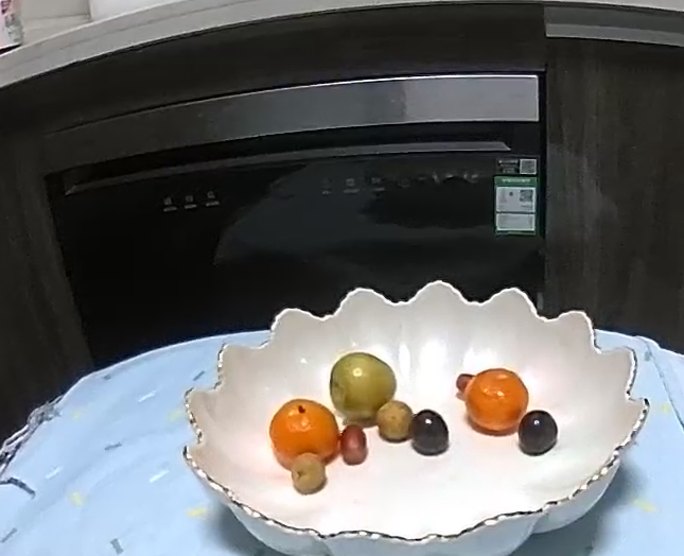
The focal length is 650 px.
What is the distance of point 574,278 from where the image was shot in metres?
0.696

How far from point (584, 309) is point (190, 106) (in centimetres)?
49.1

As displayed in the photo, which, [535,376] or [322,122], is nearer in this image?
[535,376]

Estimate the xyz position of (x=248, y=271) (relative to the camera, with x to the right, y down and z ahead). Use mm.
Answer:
(-109, -10, 768)

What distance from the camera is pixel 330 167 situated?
2.302 feet

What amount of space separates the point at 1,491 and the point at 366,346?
309 mm

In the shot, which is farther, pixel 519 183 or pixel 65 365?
pixel 65 365

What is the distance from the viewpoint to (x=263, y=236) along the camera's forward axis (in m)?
0.746

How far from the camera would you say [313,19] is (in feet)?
2.106

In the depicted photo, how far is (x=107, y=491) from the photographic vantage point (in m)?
0.430

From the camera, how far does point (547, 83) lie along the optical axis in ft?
2.042

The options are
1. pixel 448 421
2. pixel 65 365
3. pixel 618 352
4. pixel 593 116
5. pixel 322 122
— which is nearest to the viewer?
pixel 618 352

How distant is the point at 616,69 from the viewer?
601 mm

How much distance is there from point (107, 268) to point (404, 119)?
40.6cm

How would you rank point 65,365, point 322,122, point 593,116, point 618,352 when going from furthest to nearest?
1. point 65,365
2. point 322,122
3. point 593,116
4. point 618,352

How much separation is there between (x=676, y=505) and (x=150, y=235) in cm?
63.7

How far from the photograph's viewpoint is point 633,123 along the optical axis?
61.9 centimetres

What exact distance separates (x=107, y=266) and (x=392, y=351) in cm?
44.9

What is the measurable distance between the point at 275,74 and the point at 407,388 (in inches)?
14.63

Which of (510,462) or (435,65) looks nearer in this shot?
(510,462)

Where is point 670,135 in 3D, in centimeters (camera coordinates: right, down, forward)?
(32.7, -16.4, 61.2)

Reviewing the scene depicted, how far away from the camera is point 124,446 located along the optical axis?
48.0cm

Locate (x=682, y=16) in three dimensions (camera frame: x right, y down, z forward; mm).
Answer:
(318, -283, 560)
